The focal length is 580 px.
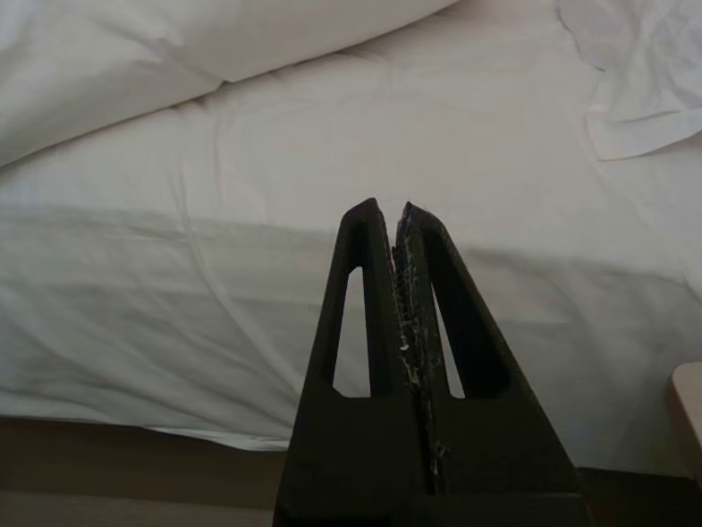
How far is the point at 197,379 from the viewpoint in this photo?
48.8cm

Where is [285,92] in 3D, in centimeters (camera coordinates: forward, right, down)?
(52.2, -6.0, -15.7)

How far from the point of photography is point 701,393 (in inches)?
14.11

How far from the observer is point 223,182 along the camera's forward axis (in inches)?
17.20

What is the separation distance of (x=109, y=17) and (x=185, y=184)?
142mm

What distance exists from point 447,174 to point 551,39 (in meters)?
0.295

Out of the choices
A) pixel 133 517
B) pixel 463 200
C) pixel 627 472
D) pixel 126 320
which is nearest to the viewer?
pixel 463 200

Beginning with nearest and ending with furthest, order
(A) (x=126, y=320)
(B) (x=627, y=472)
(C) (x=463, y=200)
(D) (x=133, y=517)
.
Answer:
(C) (x=463, y=200), (A) (x=126, y=320), (B) (x=627, y=472), (D) (x=133, y=517)

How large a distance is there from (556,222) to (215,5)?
0.317 m

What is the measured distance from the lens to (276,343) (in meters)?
0.452

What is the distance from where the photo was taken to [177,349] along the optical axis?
470 millimetres

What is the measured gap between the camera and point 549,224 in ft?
1.328

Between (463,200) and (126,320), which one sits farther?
(126,320)

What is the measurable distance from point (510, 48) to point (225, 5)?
308 millimetres

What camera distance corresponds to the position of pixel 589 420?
1.508 feet

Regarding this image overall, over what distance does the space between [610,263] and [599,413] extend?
13.5 centimetres

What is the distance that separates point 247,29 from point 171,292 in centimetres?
22.8

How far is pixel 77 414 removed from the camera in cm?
54.2

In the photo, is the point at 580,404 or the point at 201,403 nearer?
the point at 580,404

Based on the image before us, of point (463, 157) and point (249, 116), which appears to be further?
point (249, 116)

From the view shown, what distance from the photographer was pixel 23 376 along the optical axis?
51.3cm

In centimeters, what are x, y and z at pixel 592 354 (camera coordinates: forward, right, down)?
(42.6, 17.9, 6.7)

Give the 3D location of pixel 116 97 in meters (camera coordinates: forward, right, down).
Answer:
(0.445, -0.183, -0.130)
